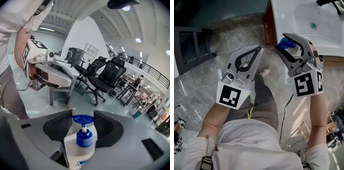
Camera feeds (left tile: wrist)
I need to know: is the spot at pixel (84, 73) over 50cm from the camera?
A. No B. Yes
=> B.
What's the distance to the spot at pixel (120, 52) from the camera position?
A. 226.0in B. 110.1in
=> A.
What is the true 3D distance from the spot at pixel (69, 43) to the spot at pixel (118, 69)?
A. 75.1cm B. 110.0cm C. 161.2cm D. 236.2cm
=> D.
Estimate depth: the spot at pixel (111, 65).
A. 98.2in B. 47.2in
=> B.
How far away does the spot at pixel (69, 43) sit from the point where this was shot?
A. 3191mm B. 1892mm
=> B.
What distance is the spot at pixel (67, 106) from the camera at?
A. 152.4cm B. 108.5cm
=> B.
